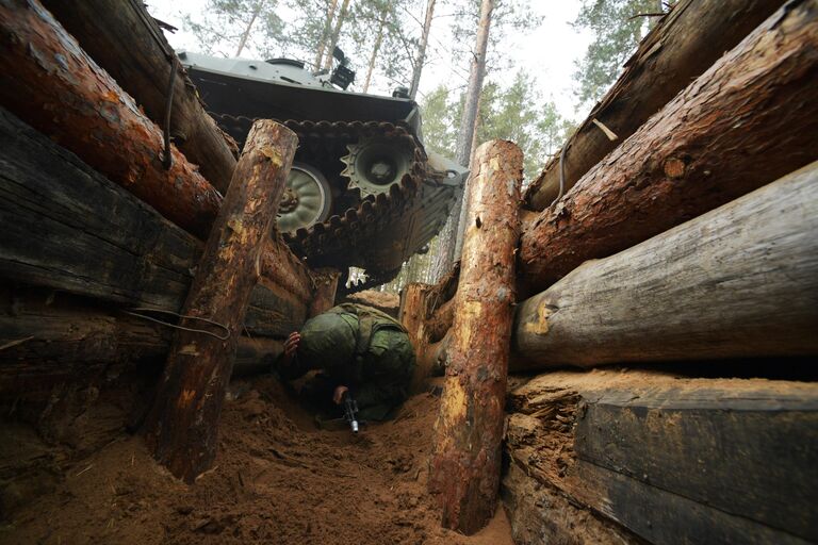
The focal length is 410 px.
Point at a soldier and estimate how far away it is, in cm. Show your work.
Pixel: (353, 359)
Opposite edges: (285, 342), (411, 375)
Apparent size = sqrt((411 - 285)^2 + (375 - 342)^2) = 130 px
Real size: about 63.2 cm
Depth = focal length * real size / apparent size = 410 * 63.2 / 130 = 199.3 cm
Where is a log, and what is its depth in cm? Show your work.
Pixel: (480, 345)
Opposite edges: (458, 530), (500, 141)
Apparent size = sqrt((500 - 458)^2 + (530 - 141)^2) = 391 px
Real size: about 119.5 cm
Depth = focal length * real size / apparent size = 410 * 119.5 / 391 = 125.3 cm
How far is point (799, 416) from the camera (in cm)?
64.8
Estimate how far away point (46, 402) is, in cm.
91.9
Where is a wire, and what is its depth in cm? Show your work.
Pixel: (167, 115)
Opposite edges: (165, 169), (174, 55)
Apparent size = sqrt((174 - 165)^2 + (169 - 55)^2) = 114 px
Real size: about 31.7 cm
Depth = focal length * real size / apparent size = 410 * 31.7 / 114 = 114.0 cm
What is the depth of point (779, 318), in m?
0.707
